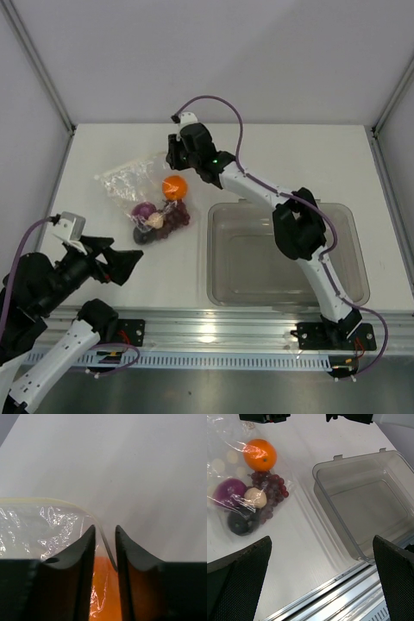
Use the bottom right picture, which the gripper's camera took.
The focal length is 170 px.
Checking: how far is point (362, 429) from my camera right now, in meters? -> 0.767 m
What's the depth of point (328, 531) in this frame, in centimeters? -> 48.6 cm
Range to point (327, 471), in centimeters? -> 50.1 cm
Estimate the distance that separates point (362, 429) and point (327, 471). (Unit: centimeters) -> 42.4 cm
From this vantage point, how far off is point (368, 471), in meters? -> 0.643 m
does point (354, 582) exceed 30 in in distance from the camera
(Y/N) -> N
